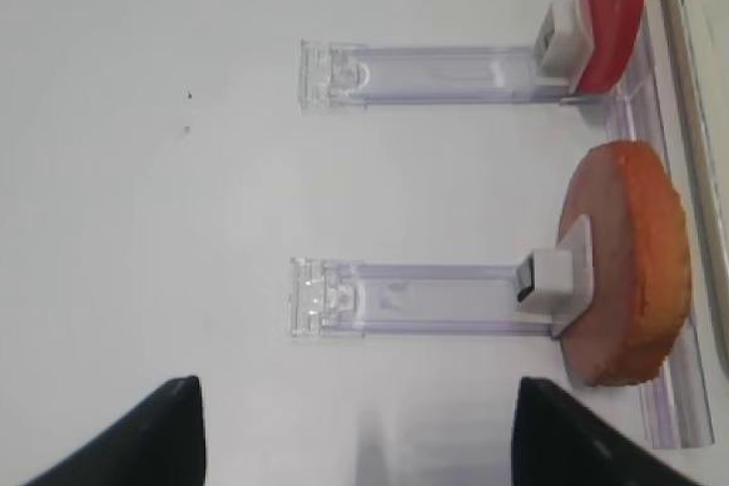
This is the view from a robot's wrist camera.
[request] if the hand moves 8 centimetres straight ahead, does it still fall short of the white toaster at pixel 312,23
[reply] no white toaster visible
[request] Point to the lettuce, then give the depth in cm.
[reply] no lettuce in view
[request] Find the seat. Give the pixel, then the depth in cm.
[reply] not in frame
